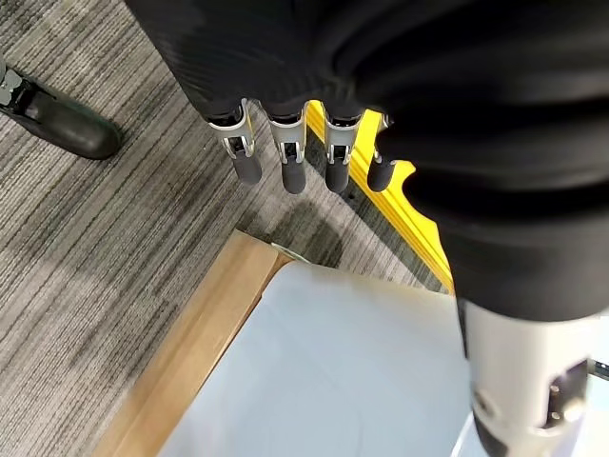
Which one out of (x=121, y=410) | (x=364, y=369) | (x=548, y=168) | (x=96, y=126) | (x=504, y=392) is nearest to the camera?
(x=548, y=168)

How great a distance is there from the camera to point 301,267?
386 millimetres

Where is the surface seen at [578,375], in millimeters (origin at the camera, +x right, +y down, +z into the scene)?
(71, 35, 79)

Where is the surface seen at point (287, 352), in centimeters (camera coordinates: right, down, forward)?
(-2.3, 10.6, 29.4)

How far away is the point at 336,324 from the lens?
10.65 inches

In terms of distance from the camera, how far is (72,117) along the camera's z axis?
0.41m

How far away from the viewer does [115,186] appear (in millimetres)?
467

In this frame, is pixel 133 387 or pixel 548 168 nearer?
pixel 548 168

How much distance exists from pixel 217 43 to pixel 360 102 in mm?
34

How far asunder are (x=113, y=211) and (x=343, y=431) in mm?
460

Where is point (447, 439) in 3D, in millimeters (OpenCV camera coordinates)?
(71, 101, 156)

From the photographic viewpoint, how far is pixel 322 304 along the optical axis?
303 millimetres

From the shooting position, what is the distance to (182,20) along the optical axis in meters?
0.06

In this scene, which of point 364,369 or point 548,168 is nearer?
point 548,168

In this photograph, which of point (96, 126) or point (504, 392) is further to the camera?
point (96, 126)

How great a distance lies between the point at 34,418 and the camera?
17.43 inches

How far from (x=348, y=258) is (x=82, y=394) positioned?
0.56 m

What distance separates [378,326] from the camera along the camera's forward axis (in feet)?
0.78

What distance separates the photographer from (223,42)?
0.07 meters

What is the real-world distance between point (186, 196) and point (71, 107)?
0.617ft

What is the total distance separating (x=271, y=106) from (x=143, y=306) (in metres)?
0.51

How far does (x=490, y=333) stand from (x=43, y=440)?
651mm

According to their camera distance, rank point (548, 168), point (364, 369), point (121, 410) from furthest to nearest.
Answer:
1. point (121, 410)
2. point (364, 369)
3. point (548, 168)
